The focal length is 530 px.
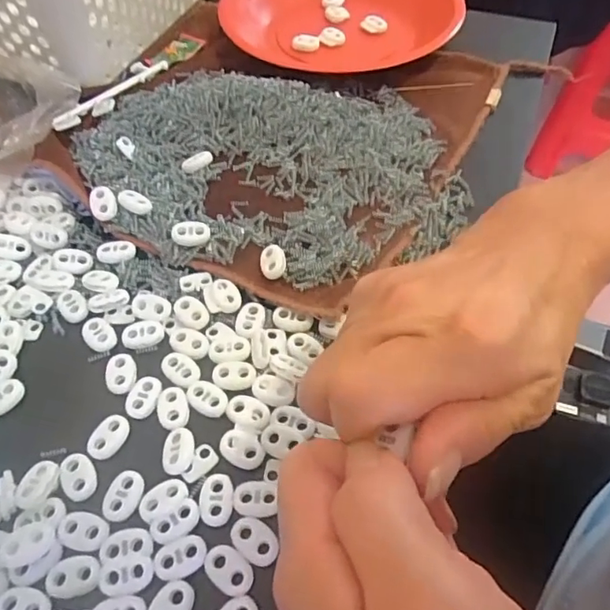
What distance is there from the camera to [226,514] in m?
0.238

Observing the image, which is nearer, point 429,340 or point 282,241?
point 429,340

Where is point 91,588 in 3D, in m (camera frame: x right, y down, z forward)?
(-0.089, 0.118, 0.223)

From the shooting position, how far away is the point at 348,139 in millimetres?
376

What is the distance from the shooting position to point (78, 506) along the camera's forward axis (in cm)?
24.3

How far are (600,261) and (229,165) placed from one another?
0.250 meters

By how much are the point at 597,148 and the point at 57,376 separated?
4.837 ft

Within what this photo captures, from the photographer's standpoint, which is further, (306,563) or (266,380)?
(266,380)

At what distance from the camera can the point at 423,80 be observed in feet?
1.354

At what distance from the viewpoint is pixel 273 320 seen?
0.297 metres

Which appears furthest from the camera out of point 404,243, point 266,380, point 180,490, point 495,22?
point 495,22

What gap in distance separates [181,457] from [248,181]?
191 mm

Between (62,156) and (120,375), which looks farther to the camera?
(62,156)

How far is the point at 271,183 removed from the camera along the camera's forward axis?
360 mm

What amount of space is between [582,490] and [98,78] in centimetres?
50.6

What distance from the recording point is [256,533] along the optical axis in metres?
0.233

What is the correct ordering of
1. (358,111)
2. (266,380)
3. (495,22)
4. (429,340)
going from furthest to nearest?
(495,22) → (358,111) → (266,380) → (429,340)

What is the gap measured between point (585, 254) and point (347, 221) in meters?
0.157

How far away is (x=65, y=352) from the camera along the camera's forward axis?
0.299m

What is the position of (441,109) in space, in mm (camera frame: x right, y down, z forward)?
(102, -147, 399)

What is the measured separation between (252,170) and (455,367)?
0.249 metres

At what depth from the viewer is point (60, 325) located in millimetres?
305

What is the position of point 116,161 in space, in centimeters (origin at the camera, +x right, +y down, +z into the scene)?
(-12.9, -9.9, 36.5)
